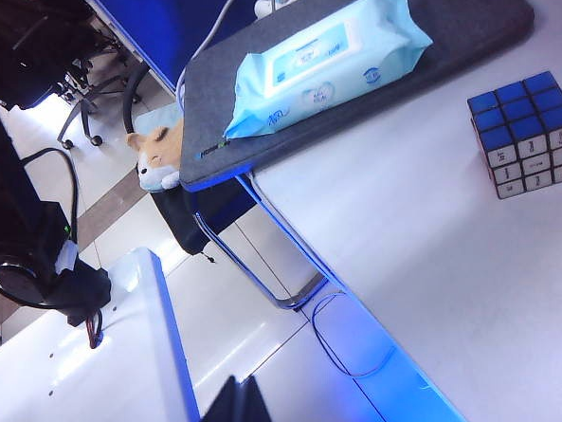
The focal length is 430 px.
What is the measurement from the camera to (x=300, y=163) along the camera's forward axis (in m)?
0.481

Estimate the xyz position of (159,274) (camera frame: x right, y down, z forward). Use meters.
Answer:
(-0.147, 0.077, 0.523)

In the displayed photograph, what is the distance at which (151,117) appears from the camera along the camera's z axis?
1239 mm

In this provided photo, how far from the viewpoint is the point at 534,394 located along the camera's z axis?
0.832ft

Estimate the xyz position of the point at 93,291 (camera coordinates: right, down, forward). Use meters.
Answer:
(-0.215, 0.092, 0.495)

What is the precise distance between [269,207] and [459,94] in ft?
0.731

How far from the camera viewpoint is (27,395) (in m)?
0.484

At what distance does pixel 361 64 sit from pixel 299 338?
3.189 ft

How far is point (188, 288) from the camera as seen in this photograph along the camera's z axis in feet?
5.264

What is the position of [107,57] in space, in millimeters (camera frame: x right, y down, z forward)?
(-1399, -1238, 3509)

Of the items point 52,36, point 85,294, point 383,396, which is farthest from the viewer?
point 52,36

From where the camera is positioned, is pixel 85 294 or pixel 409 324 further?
pixel 85 294

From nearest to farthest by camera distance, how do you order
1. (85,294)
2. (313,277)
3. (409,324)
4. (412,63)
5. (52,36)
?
(409,324), (412,63), (85,294), (313,277), (52,36)

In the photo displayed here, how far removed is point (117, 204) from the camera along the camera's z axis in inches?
88.70

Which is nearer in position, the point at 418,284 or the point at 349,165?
the point at 418,284

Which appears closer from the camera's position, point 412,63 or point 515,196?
point 515,196

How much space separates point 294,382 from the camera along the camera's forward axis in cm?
118.1

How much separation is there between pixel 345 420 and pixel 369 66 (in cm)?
91.5

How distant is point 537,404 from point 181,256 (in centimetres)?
158.8

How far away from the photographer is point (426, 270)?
1.093 ft

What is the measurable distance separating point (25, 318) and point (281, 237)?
1.436 m

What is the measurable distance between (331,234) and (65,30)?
2.647 metres

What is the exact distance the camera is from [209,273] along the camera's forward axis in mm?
1594
